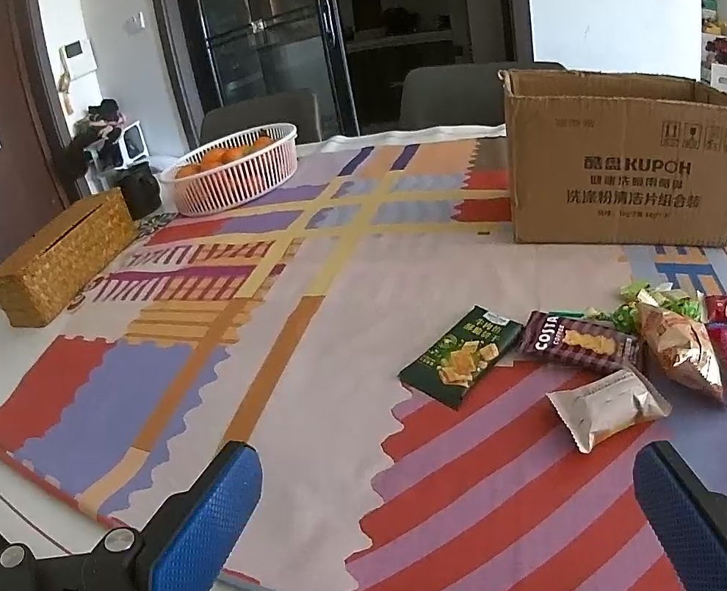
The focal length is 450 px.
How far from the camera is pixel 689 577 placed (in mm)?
58

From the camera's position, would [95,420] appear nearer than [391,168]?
Yes

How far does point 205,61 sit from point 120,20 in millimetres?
572

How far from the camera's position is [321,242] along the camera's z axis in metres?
0.520

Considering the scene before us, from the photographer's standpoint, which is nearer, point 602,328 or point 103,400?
point 602,328

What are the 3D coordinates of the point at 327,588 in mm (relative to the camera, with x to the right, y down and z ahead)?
(-25, 151, 201)

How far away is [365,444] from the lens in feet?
0.909

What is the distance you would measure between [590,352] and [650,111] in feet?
0.705

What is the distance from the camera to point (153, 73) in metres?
1.817

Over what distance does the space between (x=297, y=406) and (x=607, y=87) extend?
45.7cm

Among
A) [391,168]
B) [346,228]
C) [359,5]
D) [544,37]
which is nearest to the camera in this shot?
[346,228]

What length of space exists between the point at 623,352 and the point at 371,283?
9.27 inches

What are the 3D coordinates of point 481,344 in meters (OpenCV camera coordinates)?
(0.083, 0.035, 0.310)

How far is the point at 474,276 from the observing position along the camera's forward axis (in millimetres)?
396

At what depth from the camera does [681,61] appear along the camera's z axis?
1.091m

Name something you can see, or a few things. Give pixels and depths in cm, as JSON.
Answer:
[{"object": "silver-beige packet", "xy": [607, 409], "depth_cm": 22.3}, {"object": "woven box", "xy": [62, 256], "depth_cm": 57.4}, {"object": "open cardboard box", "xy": [626, 178], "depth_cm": 34.3}, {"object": "dark COSTA packet", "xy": [579, 341], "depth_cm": 28.4}, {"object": "green packet", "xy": [462, 356], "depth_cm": 30.6}]

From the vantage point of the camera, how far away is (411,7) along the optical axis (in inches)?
124.91

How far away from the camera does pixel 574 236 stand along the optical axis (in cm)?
39.8
